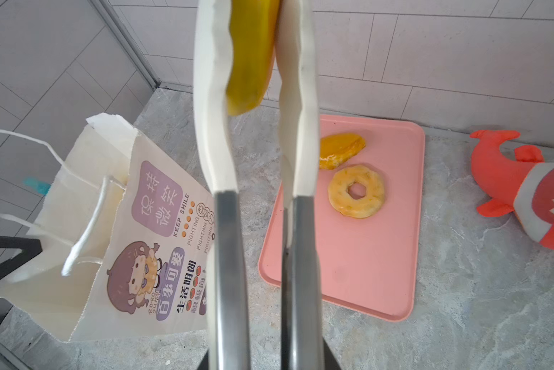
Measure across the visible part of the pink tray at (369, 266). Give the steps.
Physical span ≈ 37.8 cm
Edge pixels: (359, 311), (374, 119)
Span in the image = √((374 − 359)² + (311 − 119)²) = 193 px
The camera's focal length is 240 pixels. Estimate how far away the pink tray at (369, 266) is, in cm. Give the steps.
Depth = focal length × physical span / span in the image = 240 × 37.8 / 193 = 47.0 cm
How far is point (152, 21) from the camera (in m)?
0.596
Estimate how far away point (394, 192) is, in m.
0.471
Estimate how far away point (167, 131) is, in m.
0.664
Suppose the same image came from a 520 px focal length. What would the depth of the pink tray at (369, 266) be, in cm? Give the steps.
Depth = focal length × physical span / span in the image = 520 × 37.8 / 193 = 101.8 cm
